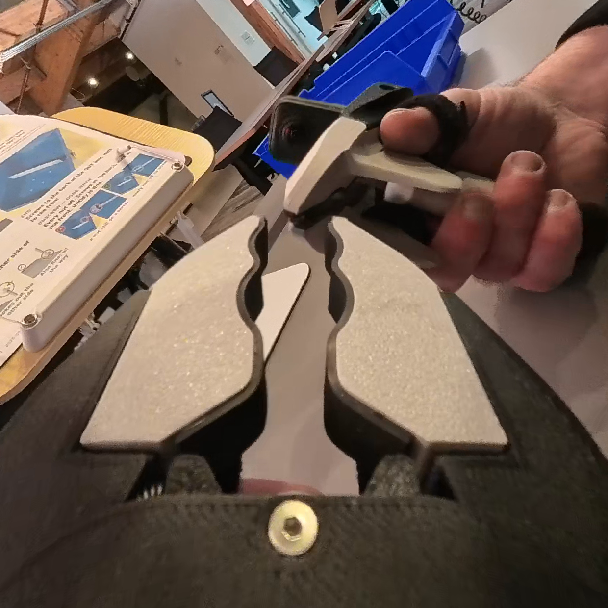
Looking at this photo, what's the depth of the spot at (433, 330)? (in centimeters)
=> Close to 8.5 cm.
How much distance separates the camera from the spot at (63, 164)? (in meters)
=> 0.408 m or so.
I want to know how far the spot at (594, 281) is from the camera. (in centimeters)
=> I'd say 20.4 cm.
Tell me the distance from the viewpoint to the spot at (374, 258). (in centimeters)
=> Somewhere near 10.4 cm.
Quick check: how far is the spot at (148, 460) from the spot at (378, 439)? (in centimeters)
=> 3.7 cm
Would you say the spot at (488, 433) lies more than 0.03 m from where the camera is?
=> Yes
